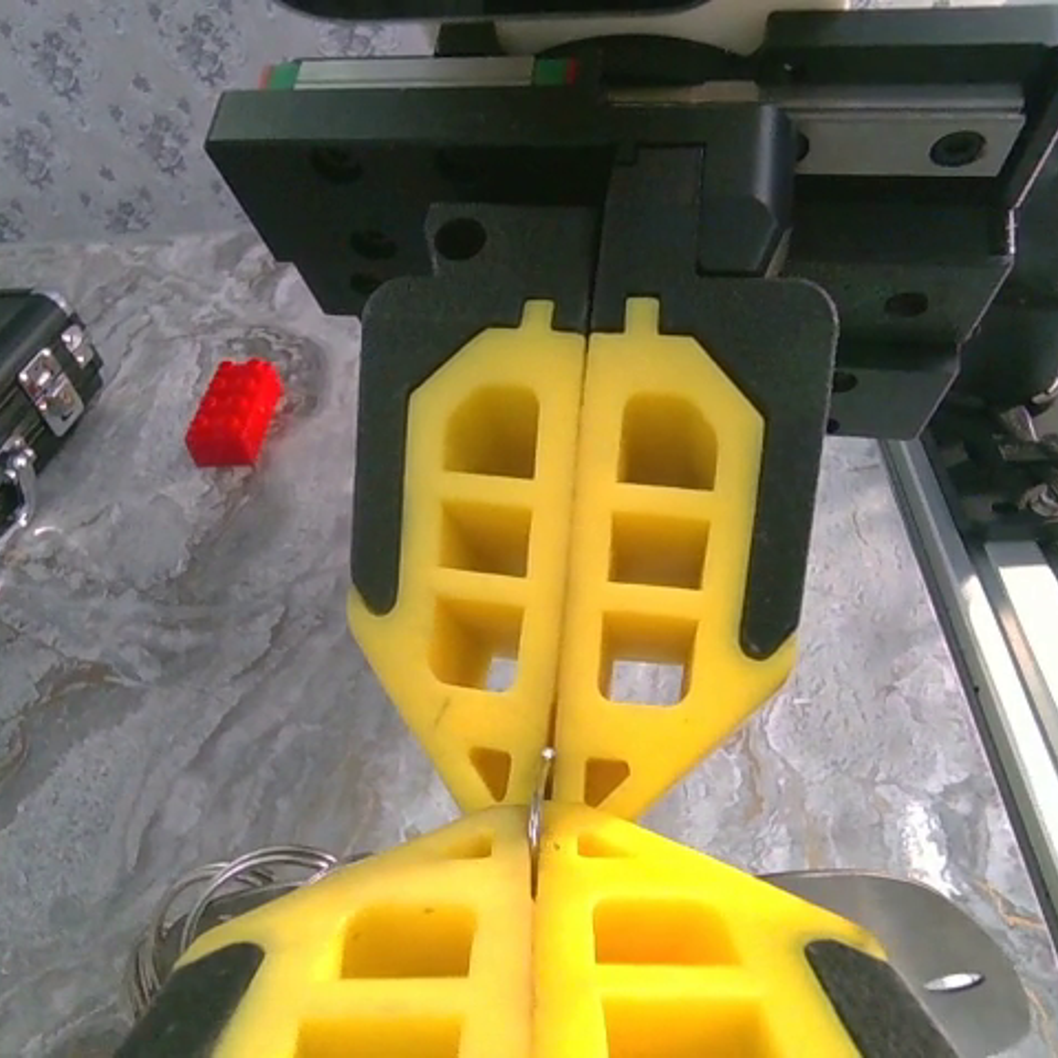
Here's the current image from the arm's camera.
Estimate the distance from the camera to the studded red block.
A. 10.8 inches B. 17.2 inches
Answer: B
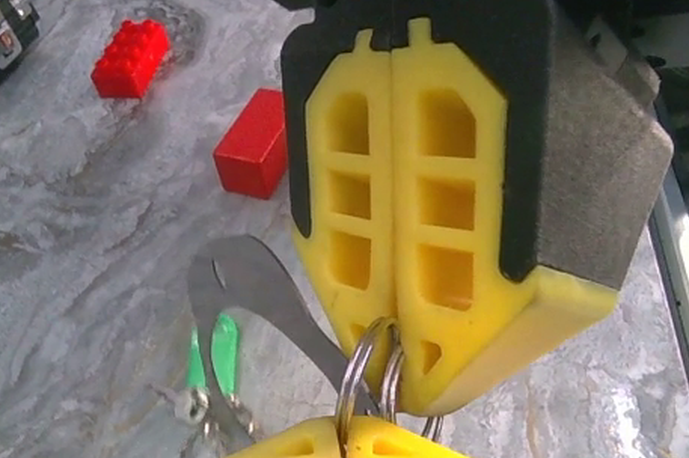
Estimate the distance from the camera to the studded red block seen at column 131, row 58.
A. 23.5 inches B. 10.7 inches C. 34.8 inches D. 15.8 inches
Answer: D
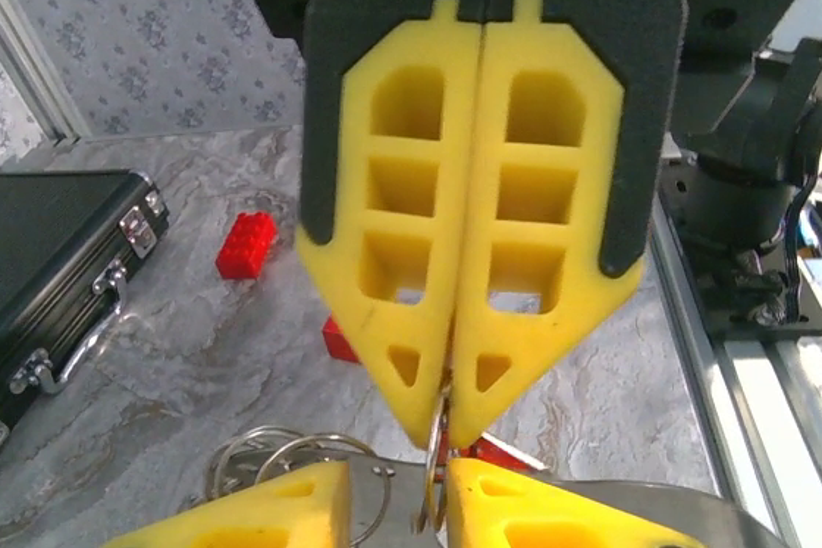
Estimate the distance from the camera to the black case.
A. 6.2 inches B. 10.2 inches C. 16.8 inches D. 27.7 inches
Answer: C
